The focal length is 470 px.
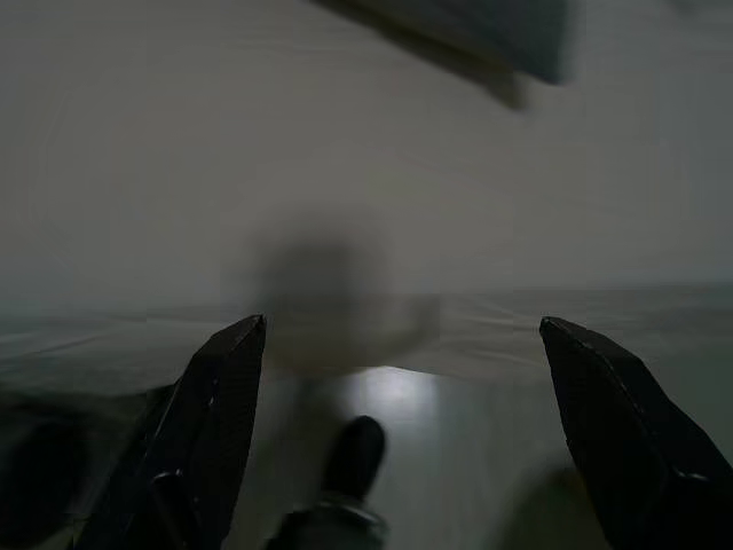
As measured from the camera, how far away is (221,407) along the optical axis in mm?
81

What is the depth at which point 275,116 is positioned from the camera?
26.4 cm

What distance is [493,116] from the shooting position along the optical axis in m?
0.279

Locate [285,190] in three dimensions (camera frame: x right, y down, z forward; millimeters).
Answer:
(-45, -44, 258)

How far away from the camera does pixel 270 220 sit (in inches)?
10.02

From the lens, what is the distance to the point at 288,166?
10.23 inches

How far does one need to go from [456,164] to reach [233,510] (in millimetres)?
228

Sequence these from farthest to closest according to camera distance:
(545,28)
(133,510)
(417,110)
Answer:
(417,110)
(545,28)
(133,510)

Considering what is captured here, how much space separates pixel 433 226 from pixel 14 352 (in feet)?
0.830

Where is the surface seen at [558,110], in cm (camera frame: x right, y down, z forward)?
(11.9, -9.8, 28.6)

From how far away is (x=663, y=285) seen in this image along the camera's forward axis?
11.50 inches

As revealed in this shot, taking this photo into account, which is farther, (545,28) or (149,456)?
(545,28)

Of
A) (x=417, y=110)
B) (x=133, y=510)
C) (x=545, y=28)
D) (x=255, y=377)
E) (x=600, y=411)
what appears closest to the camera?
(x=133, y=510)

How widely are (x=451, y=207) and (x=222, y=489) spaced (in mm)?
215

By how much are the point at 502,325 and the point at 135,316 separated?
225 mm

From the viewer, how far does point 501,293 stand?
0.911ft

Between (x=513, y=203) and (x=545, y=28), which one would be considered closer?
(x=545, y=28)

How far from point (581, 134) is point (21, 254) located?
32.5 centimetres

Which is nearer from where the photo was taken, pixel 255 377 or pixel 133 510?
pixel 133 510

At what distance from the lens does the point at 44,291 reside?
9.48 inches

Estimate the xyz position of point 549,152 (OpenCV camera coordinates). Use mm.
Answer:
(111, -71, 280)

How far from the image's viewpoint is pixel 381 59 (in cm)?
27.6

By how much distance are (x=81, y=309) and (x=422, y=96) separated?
226 millimetres
